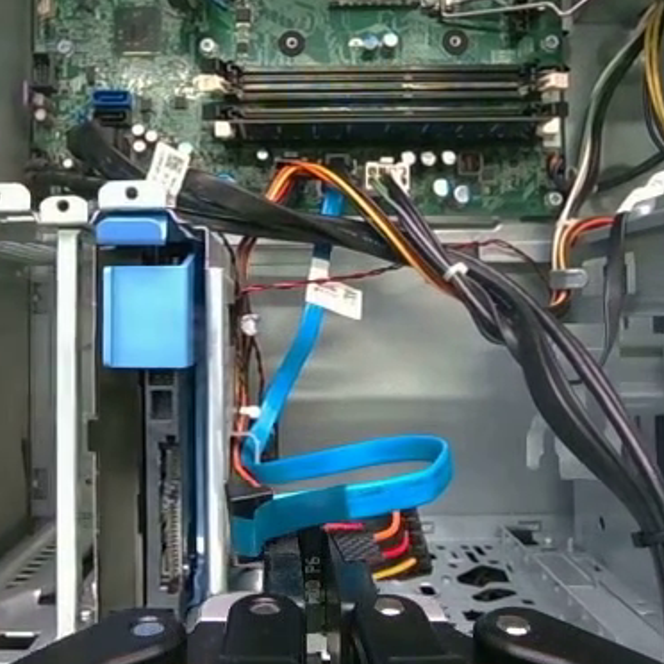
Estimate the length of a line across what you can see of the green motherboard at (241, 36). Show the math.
Real size ≈ 24.2 cm
Opposite edges: (36, 36), (563, 36)
Apparent size = 563 − 36 = 527 px
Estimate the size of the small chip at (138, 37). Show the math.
Real size ≈ 2.2 cm
Opposite edges: (138, 8), (138, 54)
Apparent size = 54 − 8 = 46 px
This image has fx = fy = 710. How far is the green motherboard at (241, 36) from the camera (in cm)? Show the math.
Depth = focal length × real size / apparent size = 710 × 24.2 / 527 = 32.6 cm
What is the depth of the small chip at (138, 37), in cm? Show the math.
Depth = focal length × real size / apparent size = 710 × 2.2 / 46 = 34.0 cm
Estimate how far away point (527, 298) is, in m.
0.259
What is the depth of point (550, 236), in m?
0.327
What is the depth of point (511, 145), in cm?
32.3
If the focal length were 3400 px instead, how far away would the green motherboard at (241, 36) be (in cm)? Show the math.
Depth = focal length × real size / apparent size = 3400 × 24.2 / 527 = 156.1 cm
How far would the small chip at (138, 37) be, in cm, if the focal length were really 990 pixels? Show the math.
Depth = focal length × real size / apparent size = 990 × 2.2 / 46 = 47.3 cm
